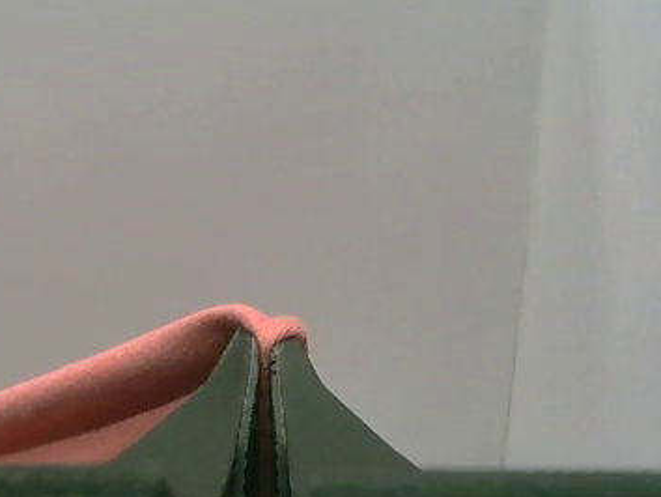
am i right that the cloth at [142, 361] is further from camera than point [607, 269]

No

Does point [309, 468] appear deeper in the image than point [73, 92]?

No

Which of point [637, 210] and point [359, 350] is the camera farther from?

point [359, 350]

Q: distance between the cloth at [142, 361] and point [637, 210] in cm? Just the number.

59.0

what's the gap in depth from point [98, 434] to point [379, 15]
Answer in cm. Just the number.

62.5

